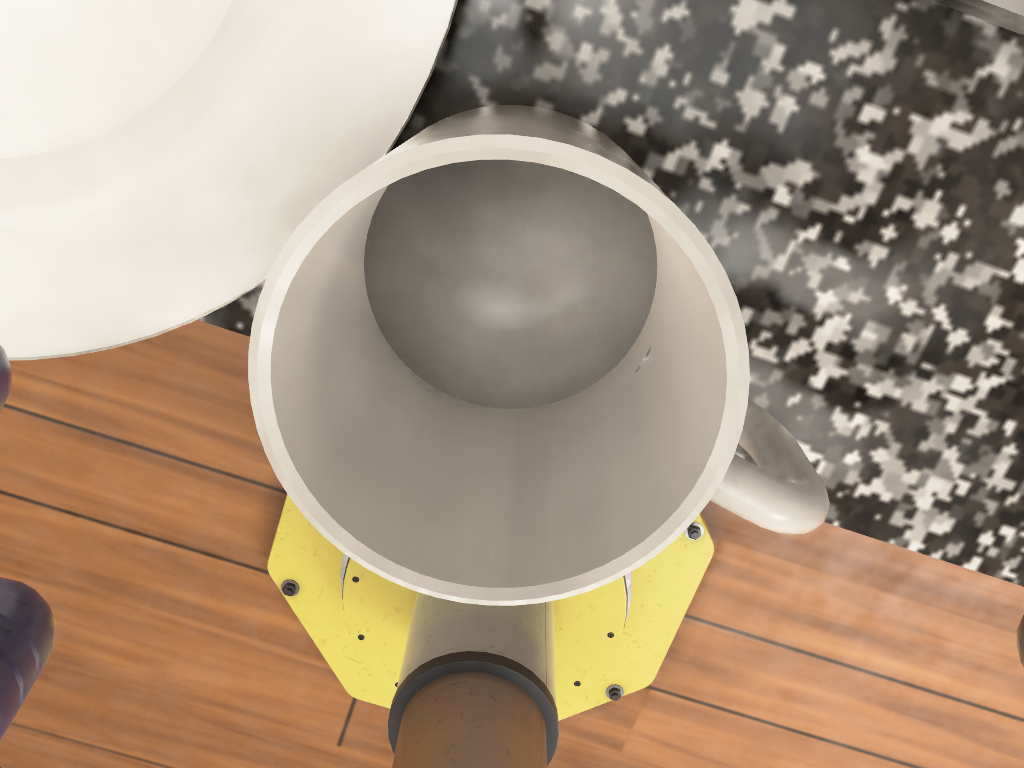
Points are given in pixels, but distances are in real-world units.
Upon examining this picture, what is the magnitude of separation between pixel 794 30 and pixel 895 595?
1.265 metres

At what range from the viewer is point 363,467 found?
0.680 feet

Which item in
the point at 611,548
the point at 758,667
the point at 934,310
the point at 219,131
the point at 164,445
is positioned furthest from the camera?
the point at 758,667

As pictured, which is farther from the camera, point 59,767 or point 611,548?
point 59,767

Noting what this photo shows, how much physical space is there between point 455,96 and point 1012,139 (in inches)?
5.65

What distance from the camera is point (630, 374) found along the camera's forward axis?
251mm

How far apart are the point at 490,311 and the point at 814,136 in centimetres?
9.6

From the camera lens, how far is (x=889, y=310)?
0.265m

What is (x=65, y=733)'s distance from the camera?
57.87 inches

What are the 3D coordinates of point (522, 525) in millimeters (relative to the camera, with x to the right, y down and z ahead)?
(2, 31, 210)

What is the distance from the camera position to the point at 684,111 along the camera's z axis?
0.813 ft

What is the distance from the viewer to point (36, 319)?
0.253 metres

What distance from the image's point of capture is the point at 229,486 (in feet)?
4.322

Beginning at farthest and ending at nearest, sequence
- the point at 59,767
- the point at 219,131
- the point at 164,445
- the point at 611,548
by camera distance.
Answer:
the point at 59,767 > the point at 164,445 > the point at 219,131 > the point at 611,548

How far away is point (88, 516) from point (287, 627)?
12.47 inches

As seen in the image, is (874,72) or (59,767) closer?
(874,72)

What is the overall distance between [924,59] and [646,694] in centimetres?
129.8

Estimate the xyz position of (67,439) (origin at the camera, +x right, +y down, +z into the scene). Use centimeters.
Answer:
(-59.8, 7.5, 129.9)

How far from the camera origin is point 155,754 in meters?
1.480

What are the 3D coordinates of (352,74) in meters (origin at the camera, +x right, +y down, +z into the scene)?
(-0.038, -0.074, 0.230)

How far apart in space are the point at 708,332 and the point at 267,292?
83 mm

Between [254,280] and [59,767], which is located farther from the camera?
[59,767]

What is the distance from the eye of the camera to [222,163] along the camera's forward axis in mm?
240
